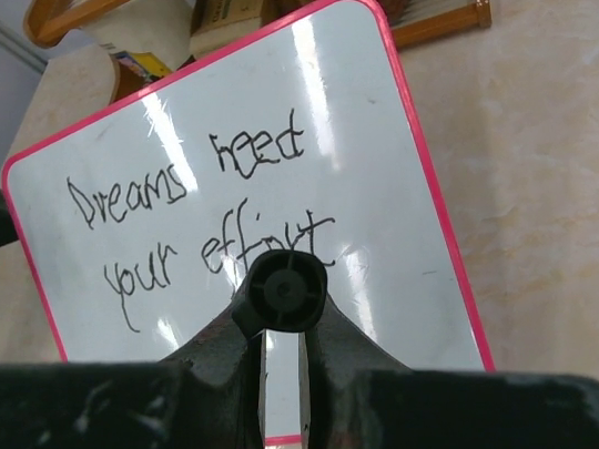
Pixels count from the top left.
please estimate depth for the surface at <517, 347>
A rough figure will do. 12 inches
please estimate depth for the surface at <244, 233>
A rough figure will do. 12 inches
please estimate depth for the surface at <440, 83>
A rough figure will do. 16 inches
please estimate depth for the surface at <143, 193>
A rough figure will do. 13 inches
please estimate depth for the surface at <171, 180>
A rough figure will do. 12 inches
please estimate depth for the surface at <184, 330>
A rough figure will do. 13 inches
